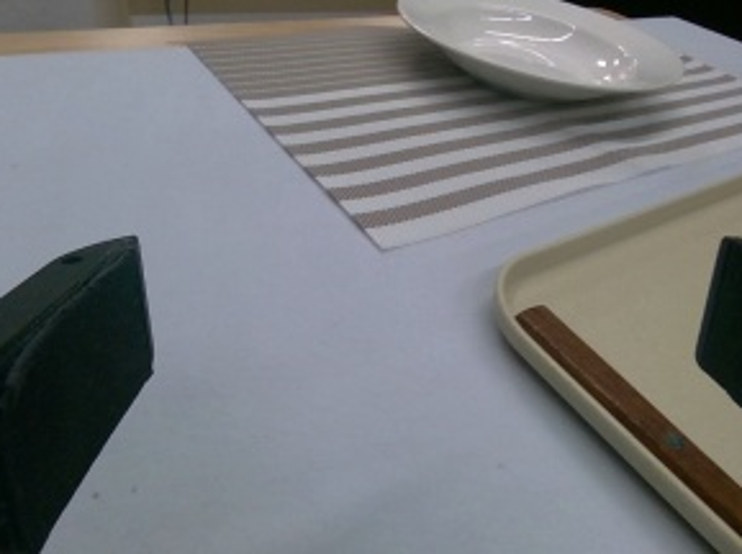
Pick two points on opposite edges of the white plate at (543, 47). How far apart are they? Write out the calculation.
Actual span ≈ 19.7 cm
Edges: (398, 12), (674, 81)
Apparent span = √((674 − 398)² + (81 − 12)²) = 284 px
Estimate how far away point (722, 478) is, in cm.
15.7
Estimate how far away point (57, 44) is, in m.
0.411
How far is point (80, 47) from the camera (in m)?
0.410
